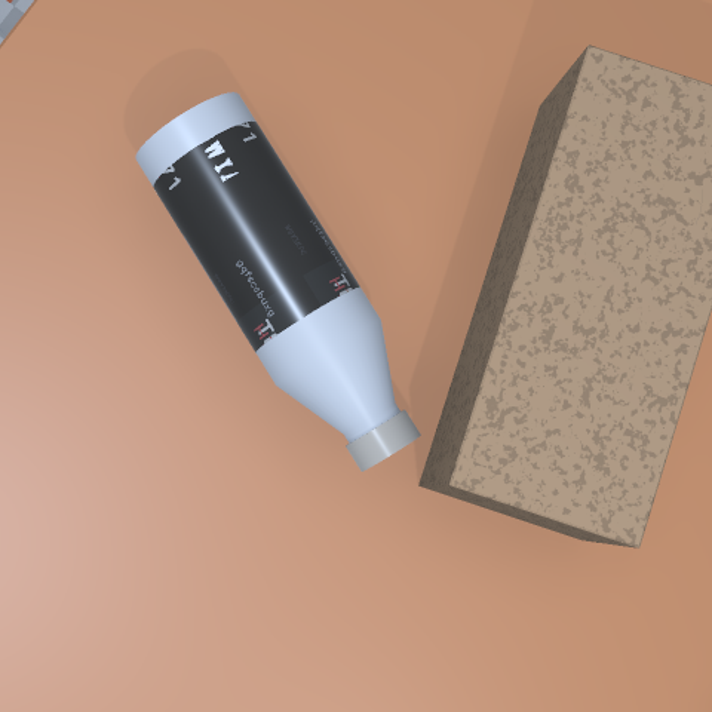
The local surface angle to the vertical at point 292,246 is 72 degrees.
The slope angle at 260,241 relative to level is 5 degrees.
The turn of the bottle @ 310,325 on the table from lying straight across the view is 58 degrees.
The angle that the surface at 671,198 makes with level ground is 0 degrees.
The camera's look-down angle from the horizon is 83 degrees.
